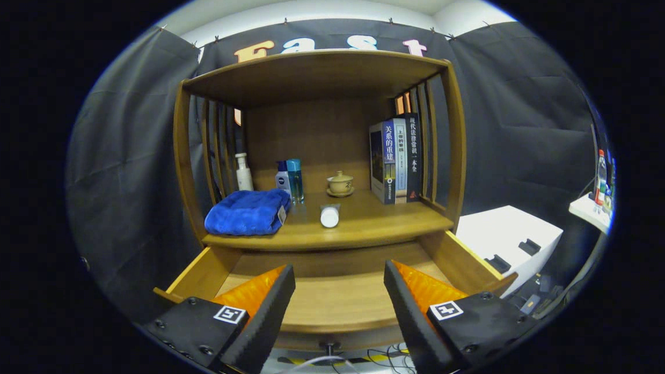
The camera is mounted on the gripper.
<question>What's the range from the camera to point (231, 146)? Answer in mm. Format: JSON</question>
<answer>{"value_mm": 519}</answer>
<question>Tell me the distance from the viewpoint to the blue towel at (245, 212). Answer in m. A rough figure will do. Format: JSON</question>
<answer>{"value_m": 0.37}</answer>
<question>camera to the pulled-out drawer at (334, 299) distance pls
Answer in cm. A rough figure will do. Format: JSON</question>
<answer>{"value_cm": 32}</answer>
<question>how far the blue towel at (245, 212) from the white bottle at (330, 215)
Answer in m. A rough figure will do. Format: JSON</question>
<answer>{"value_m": 0.18}</answer>
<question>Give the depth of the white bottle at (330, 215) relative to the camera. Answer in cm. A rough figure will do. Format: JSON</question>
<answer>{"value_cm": 39}</answer>
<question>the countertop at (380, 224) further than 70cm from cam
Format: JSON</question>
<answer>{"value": false}</answer>
